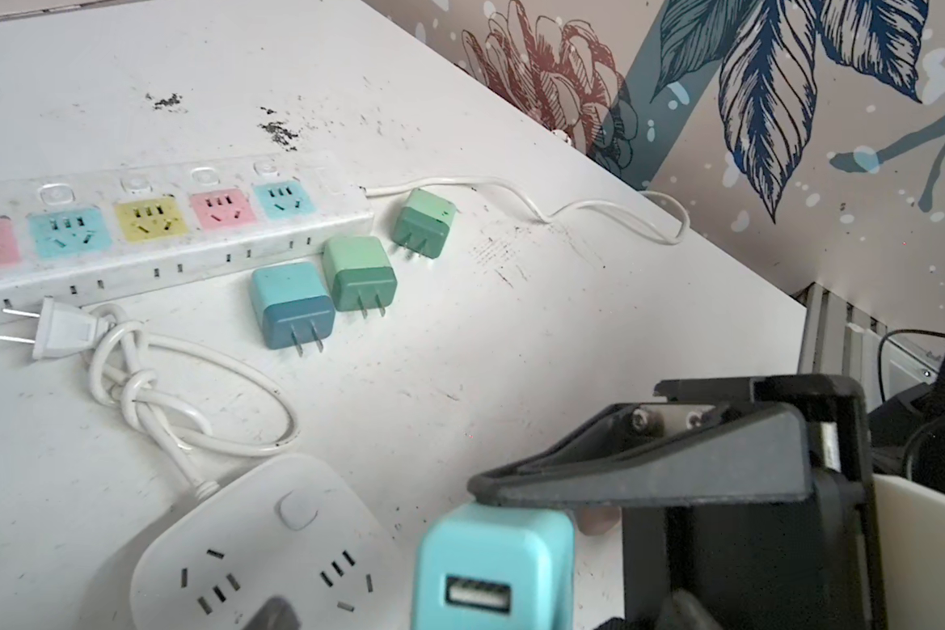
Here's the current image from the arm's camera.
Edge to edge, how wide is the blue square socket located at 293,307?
5 cm
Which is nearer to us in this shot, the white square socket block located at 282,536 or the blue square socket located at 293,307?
the white square socket block
